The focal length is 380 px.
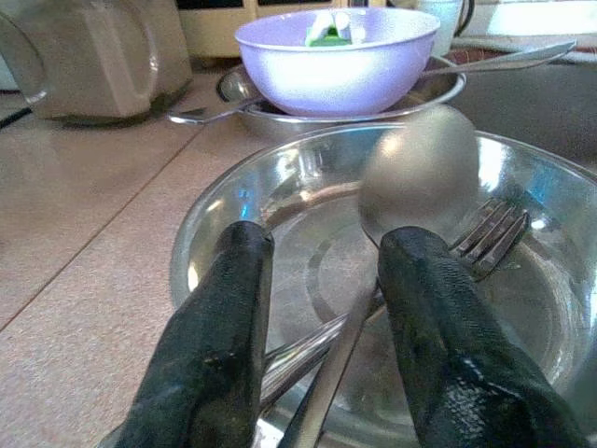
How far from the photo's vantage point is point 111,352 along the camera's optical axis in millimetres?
136

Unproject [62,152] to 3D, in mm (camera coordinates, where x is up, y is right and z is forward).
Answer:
(54, -175, 270)

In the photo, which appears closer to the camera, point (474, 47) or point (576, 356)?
point (576, 356)

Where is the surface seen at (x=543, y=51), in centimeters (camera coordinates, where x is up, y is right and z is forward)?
(10.3, 14.1, 21.6)

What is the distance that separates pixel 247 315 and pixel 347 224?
12.2cm

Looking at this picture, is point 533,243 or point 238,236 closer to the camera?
point 238,236

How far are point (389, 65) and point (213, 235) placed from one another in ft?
0.501

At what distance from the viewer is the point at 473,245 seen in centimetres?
15.6

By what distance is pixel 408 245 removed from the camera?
89 mm

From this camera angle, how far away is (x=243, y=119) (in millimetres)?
243

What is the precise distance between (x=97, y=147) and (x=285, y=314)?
215 mm

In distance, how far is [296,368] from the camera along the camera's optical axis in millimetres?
108

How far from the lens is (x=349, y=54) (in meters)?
0.213

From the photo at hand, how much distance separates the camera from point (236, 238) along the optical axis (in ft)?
0.302

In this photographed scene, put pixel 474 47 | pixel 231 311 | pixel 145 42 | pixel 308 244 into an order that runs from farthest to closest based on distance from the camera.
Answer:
pixel 474 47
pixel 145 42
pixel 308 244
pixel 231 311

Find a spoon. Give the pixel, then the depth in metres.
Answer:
(420, 173), 0.151 metres

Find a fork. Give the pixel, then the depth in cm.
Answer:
(491, 234), 15.7 cm

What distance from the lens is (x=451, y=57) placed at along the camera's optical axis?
0.389m

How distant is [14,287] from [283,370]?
139 millimetres
